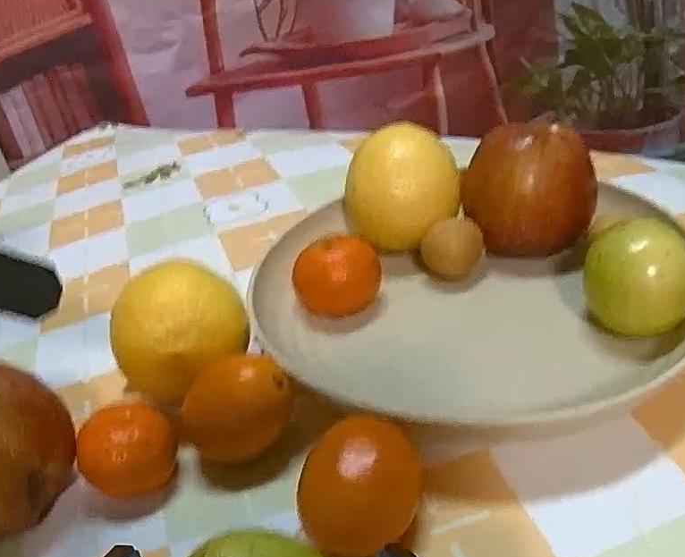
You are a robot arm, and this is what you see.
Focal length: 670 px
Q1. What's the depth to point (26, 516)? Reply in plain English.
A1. The camera is 8 inches from point (26, 516).

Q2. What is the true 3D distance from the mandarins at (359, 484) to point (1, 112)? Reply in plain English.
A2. Somewhere around 33 inches.

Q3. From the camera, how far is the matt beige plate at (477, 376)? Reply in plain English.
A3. About 10 inches from the camera.

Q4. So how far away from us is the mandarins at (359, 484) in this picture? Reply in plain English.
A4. Around 7 inches.

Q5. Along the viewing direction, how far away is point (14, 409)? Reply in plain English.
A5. It's roughly 8 inches from the lens.

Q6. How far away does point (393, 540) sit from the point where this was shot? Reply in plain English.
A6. The depth is 7 inches.

